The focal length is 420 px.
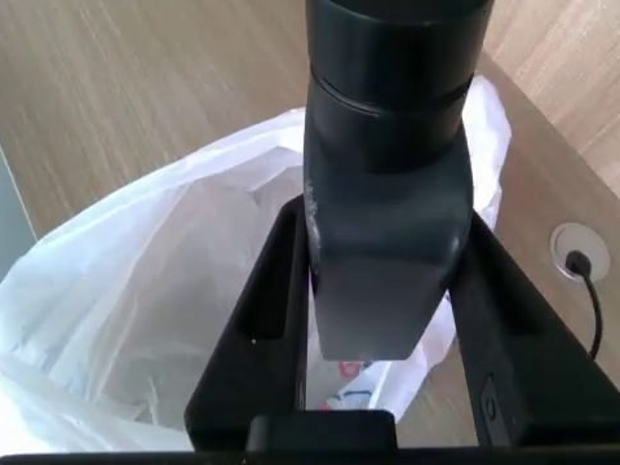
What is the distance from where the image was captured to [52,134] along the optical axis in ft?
1.10

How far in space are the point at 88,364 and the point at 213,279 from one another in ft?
0.30

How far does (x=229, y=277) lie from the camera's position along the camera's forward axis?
0.30 m

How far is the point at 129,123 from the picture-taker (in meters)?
0.34

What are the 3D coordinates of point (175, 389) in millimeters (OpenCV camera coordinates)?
(-86, 101, 276)

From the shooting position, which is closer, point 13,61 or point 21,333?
point 21,333

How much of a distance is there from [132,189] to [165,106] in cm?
9.7

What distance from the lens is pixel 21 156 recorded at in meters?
0.33

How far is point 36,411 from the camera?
208mm

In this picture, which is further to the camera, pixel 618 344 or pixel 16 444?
pixel 618 344

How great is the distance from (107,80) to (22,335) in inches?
8.51

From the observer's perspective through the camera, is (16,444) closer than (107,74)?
Yes

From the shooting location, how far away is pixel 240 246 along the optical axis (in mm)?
306

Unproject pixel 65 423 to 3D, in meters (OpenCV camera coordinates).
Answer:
(-0.118, 0.093, 0.211)

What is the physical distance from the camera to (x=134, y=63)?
1.203 feet

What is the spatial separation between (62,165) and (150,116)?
75mm

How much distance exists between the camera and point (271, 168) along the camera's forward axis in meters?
0.29
